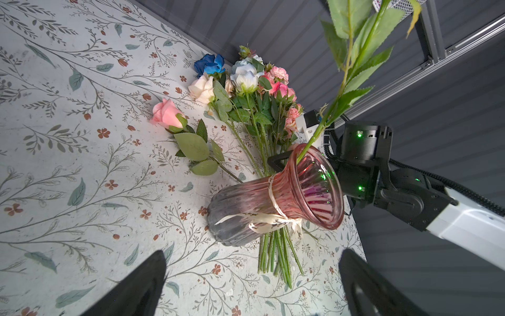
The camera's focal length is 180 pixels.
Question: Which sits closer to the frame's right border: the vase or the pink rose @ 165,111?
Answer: The vase

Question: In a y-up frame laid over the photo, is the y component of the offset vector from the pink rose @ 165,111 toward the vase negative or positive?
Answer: Negative

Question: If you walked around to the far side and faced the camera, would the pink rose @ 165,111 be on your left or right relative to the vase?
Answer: Right

